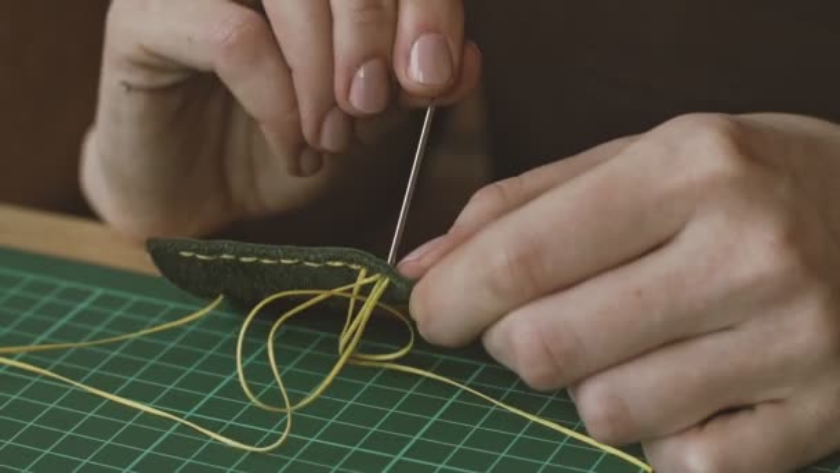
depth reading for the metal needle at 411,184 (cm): 48.3
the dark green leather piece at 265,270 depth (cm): 47.3
